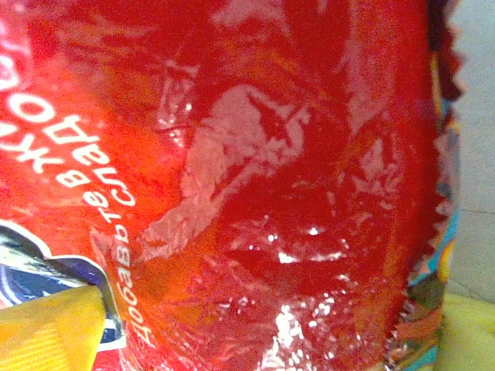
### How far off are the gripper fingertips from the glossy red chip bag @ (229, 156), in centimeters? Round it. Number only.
5

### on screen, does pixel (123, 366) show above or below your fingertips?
below

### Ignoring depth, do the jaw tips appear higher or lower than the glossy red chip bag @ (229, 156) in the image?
lower

